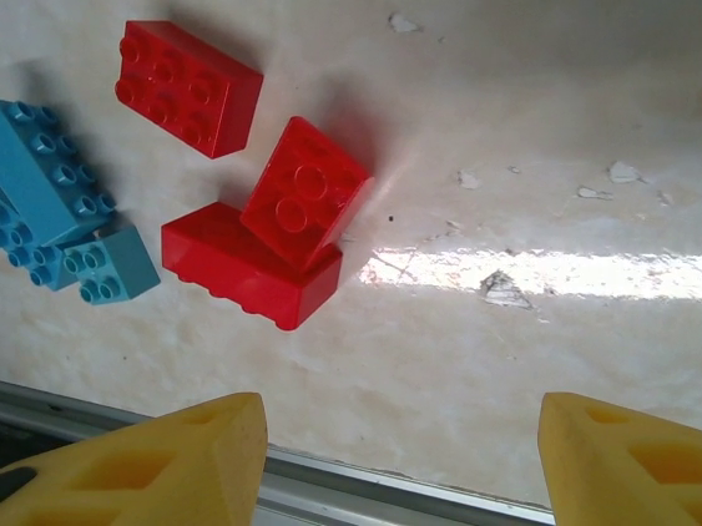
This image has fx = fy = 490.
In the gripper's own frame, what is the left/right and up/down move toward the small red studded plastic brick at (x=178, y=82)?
Left 3.1 in, then up 1.8 in.

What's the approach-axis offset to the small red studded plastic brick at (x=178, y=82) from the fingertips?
4.4 in.

